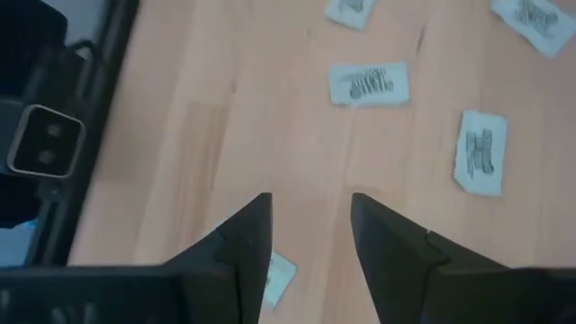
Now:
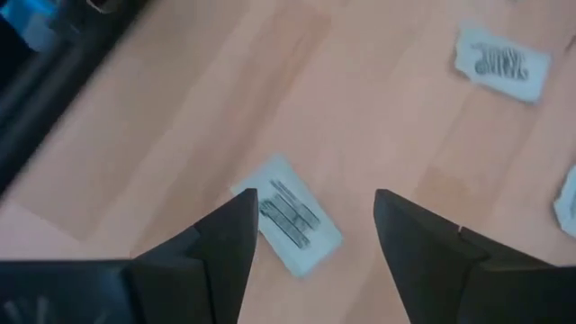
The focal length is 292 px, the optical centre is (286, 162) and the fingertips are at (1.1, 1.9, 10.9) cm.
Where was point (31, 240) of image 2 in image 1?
out of view
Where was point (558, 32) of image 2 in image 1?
[407, 41]
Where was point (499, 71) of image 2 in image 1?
[370, 90]
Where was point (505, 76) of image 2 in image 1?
[375, 92]
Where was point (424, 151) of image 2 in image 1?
[334, 174]
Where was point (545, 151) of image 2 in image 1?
[431, 136]
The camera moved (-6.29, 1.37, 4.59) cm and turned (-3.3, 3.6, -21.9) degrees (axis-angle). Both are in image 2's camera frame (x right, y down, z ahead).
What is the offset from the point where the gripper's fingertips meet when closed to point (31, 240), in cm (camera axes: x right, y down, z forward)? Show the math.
Match in image 1: out of view, so can't triangulate
Estimated depth ≈ 14.4 cm
Right of the camera ≈ -12.8 cm
Down from the camera ≈ 3.9 cm
From the fingertips = (right, down, depth) - fingertips = (-12.8, 3.9, 14.4) - (1.1, 1.9, 10.9) = (-13.9, 2.0, 3.5) cm
Would closing now pinch that exact spot? no
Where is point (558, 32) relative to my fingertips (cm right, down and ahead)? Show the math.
Match in image 1: (407, 41)
Lens distortion: small
With the camera's turn undone = (407, 41) rotated by (3.3, -3.6, 21.9) degrees = (427, 76)
Disparity in x = 427 - 558 = -131 px
Pixels from centre = 427 - 286 = 141 px
Depth = (focal length · move right - pixels from centre · move ahead) / disparity = (292 · (-6.29) - 141 · 4.59) / (-131) = (-1836.68 - 647.19) / (-131) = -2483.87 / (-131) = 19.0 cm
Right of the camera ≈ 17.9 cm
Down from the camera ≈ -8.5 cm
From the fingertips = (right, down, depth) - fingertips = (17.9, -8.5, 19.0) - (1.1, 1.9, 10.9) = (16.8, -10.4, 8.1) cm
Would closing now pinch that exact spot? no
